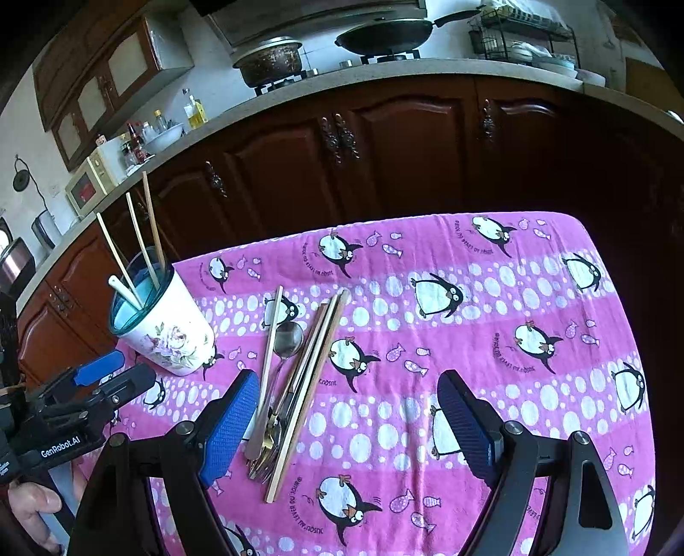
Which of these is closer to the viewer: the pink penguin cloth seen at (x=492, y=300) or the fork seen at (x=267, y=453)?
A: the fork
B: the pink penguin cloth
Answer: A
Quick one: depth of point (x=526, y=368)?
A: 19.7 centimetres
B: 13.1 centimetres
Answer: A
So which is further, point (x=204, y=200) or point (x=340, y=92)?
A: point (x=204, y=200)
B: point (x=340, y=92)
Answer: A
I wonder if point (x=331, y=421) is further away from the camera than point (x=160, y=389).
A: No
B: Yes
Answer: A
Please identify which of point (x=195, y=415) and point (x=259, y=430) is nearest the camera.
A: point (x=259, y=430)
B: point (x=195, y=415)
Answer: A
